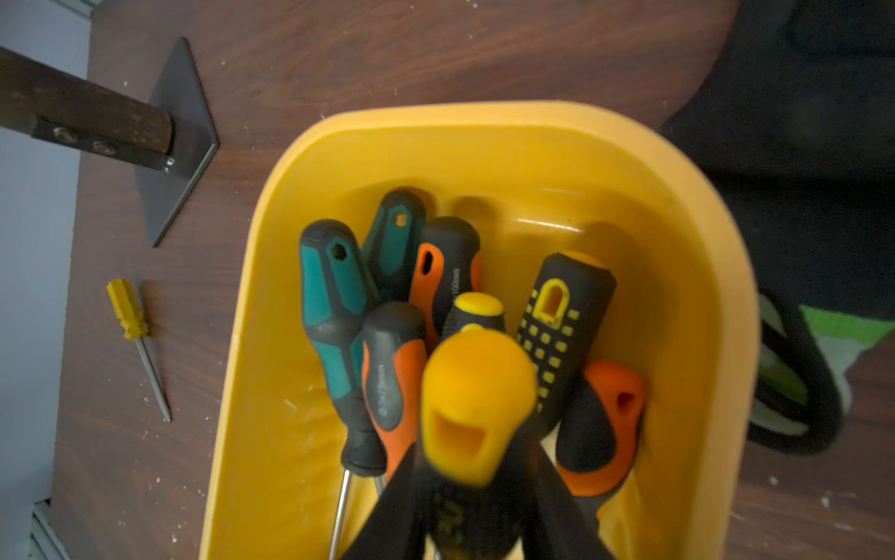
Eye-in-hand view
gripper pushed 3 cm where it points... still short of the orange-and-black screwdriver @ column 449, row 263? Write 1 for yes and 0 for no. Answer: 1
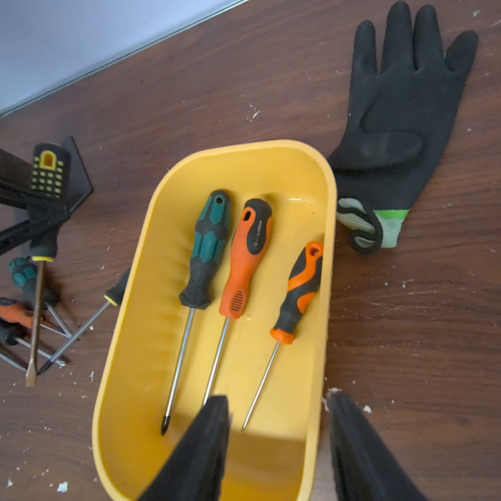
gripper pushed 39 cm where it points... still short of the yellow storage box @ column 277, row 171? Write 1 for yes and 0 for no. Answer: 0
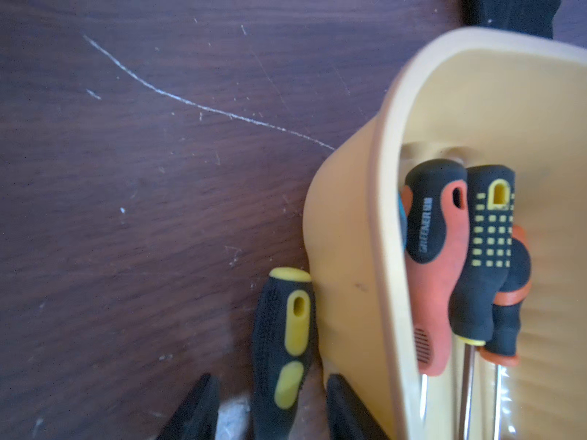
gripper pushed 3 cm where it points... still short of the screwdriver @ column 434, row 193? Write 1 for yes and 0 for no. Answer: 1
